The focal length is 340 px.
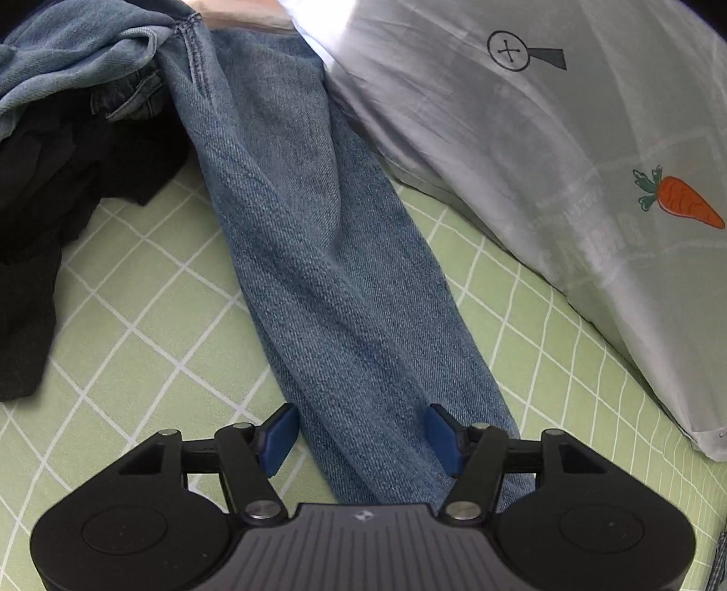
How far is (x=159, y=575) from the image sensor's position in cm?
3.4

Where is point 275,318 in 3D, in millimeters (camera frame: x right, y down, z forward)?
(-35, -1, 140)

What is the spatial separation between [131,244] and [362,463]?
0.18 meters

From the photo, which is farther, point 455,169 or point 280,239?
point 455,169

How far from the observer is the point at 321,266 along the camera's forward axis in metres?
0.14

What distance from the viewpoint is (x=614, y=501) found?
0.05 m

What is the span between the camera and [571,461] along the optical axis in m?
0.07

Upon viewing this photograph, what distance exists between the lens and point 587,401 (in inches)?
8.58

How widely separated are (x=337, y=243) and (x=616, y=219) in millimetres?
190

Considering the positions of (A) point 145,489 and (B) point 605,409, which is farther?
(B) point 605,409

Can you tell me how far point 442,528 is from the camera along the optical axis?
52mm

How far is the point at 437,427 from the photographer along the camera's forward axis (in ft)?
0.41

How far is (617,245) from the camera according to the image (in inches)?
7.26

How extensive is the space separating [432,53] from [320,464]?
0.803 ft

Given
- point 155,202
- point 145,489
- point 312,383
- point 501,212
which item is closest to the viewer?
point 145,489

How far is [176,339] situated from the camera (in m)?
0.16

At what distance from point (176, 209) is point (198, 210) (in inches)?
0.61

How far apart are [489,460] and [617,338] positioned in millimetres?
255

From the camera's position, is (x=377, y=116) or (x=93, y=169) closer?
(x=93, y=169)

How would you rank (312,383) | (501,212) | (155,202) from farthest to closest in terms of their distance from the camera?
(501,212)
(155,202)
(312,383)

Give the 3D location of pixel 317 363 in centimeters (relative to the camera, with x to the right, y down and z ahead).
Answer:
(-1.6, 1.7, 13.6)

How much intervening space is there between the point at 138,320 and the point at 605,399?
0.35 meters

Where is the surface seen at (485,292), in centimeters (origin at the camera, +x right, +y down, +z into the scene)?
(9.1, -2.0, 22.9)
